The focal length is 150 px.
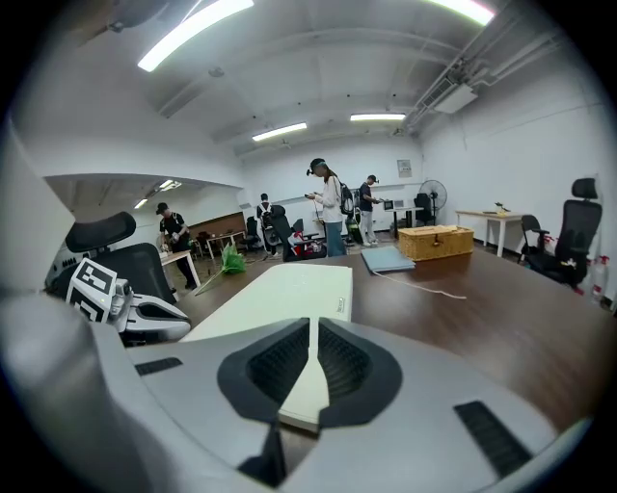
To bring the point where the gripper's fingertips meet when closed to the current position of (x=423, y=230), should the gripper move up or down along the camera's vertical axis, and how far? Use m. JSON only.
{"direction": "up", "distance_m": 0.120}

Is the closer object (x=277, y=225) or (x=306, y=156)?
(x=277, y=225)

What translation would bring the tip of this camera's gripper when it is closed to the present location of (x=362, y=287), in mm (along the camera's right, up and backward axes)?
(137, -53, -257)

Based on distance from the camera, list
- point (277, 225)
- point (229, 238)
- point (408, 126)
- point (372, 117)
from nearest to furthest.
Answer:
1. point (277, 225)
2. point (372, 117)
3. point (408, 126)
4. point (229, 238)

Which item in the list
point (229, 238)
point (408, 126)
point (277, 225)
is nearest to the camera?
point (277, 225)

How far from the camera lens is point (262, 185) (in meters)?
4.34

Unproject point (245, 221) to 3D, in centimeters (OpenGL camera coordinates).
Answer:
(-229.2, 86.4, -470.0)

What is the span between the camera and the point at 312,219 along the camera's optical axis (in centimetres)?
450.0

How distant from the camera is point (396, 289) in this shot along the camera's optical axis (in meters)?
0.33

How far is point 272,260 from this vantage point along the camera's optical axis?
11.385ft

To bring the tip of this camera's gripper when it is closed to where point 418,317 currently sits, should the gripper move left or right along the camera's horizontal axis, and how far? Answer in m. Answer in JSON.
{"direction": "right", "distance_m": 0.211}

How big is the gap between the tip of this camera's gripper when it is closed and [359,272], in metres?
0.38

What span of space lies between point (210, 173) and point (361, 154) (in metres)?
4.06

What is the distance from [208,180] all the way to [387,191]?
4794mm

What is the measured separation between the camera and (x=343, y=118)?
9.776 ft

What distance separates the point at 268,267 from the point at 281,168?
4.36m

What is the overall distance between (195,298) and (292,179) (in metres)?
4.42

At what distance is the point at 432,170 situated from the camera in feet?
10.17

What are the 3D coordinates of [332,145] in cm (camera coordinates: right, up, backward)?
(58.3, 297.8, -375.7)

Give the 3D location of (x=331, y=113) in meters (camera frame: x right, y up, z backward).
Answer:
(0.442, 3.147, -2.688)

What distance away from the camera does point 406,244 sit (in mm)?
490

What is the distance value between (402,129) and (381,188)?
1855mm

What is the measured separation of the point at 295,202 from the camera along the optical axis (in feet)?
14.55

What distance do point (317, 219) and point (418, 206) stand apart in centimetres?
296.8

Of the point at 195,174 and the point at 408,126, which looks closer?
the point at 195,174

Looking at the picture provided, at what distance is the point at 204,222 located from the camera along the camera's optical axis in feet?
15.90
